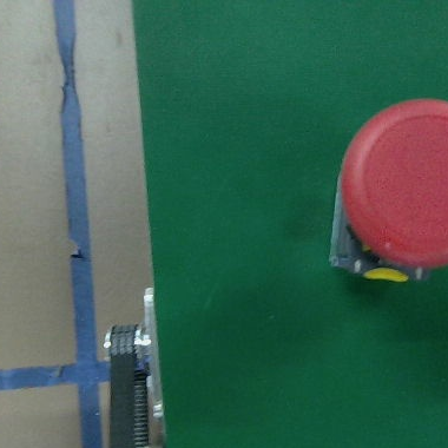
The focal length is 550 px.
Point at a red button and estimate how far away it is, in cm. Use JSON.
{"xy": [425, 165], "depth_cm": 13.3}
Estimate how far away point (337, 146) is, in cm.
19.5
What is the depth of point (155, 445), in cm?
19.7
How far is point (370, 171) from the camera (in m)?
0.133
